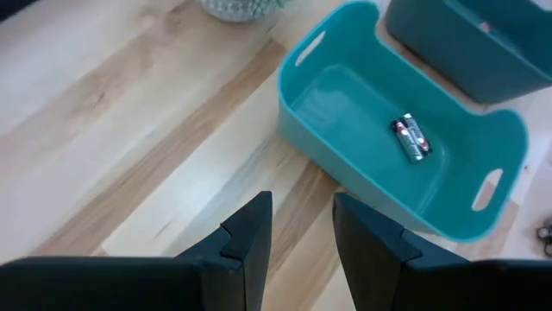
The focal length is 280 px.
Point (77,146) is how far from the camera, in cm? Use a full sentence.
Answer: The camera sees point (77,146) at a depth of 25.1cm.
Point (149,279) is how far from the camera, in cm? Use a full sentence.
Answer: The camera sees point (149,279) at a depth of 3.5cm.
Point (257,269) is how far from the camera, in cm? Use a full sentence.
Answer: The camera sees point (257,269) at a depth of 7.5cm.
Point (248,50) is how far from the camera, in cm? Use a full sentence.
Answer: The camera sees point (248,50) at a depth of 30.5cm.
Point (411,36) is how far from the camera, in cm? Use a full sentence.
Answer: The camera sees point (411,36) at a depth of 31.6cm.
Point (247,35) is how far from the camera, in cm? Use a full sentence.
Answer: The camera sees point (247,35) at a depth of 31.0cm.
